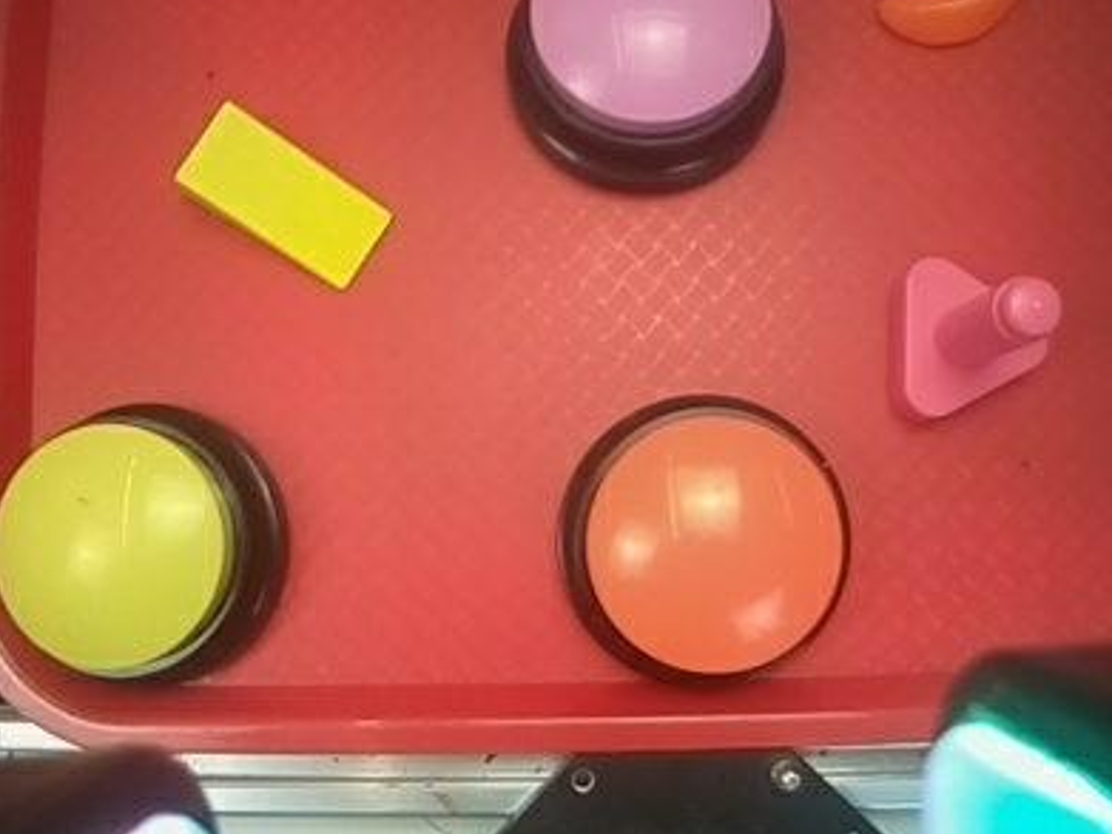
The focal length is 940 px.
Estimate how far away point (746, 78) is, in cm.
27.4
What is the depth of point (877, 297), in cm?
30.2
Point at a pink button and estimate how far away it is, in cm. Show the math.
Position in the image: (649, 35)
Edges: (526, 30), (773, 9)
Size in pixels = √((773 − 526)² + (30 − 9)²) = 248 px
Actual size ≈ 7.4 cm
Distance from the camera = focal length × actual size ÷ size in pixels = 940 × 7.4 ÷ 248 = 28.0 cm
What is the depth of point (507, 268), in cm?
30.2
